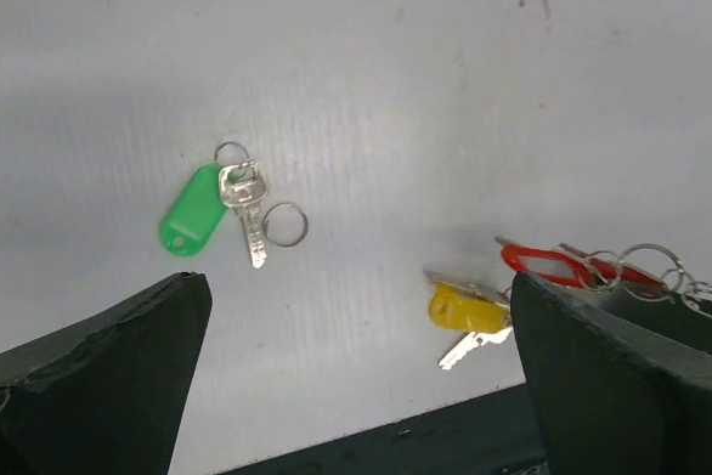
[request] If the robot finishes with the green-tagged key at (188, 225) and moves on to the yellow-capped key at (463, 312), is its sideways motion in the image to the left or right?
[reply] Right
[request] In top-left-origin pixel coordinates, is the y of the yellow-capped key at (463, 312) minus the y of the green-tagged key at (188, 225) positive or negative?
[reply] Positive
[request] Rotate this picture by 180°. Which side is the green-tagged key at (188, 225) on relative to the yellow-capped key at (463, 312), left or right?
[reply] Right
